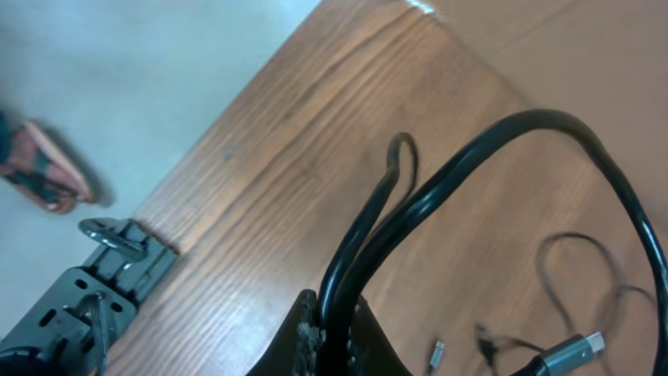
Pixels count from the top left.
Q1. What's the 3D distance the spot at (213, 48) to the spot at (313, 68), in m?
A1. 0.817 m

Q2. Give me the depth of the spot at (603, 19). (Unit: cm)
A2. 32.7 cm

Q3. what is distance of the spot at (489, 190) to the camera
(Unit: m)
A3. 0.445 m

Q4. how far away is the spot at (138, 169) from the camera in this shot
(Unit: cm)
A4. 100.4 cm

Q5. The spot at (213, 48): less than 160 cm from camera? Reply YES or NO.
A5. YES

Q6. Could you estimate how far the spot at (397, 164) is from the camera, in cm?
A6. 41.5 cm

